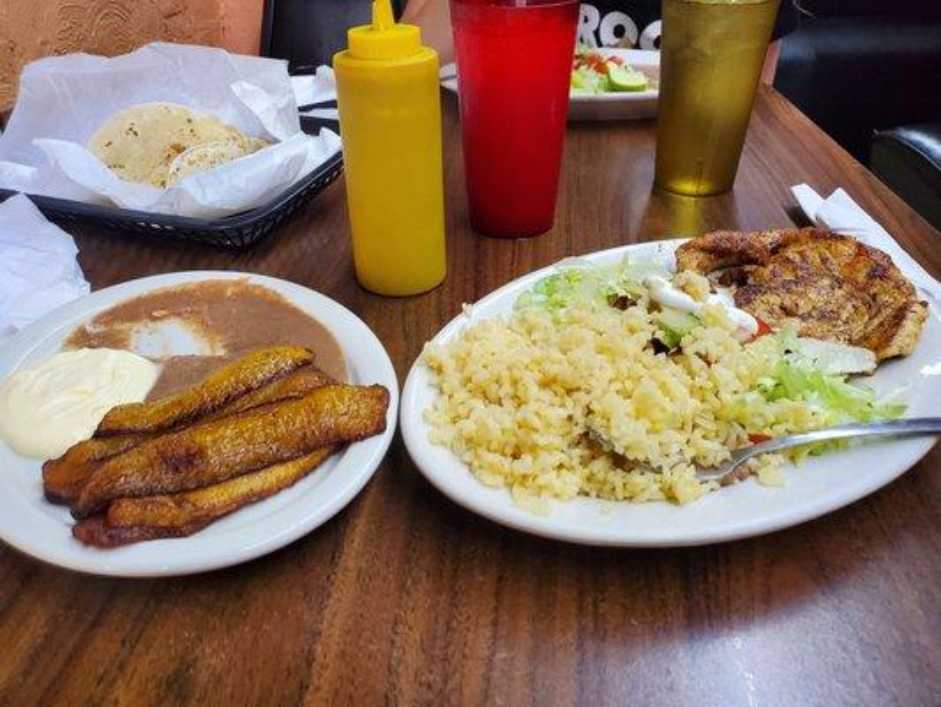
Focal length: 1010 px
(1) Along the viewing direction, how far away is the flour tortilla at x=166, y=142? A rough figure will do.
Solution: 728 mm
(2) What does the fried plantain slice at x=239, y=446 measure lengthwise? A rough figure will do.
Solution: 146 mm
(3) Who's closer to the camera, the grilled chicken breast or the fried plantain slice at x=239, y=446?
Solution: the fried plantain slice
